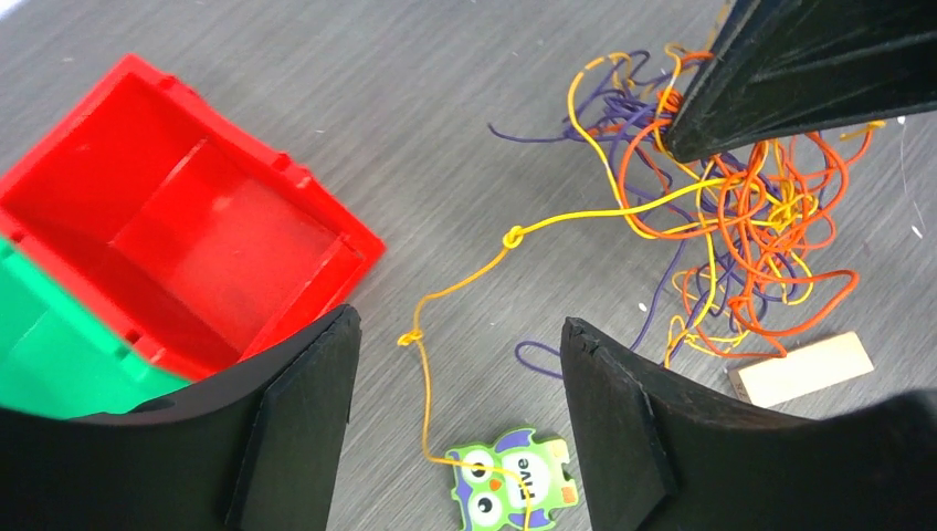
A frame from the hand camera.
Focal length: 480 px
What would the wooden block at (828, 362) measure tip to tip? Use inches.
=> My estimate is 3 inches.
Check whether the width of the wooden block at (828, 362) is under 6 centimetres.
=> yes
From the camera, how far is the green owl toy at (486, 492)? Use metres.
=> Approximately 0.27 metres.
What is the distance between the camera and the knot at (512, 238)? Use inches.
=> Estimated at 12 inches.
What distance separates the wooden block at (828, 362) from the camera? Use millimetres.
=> I'd say 278 millimetres.
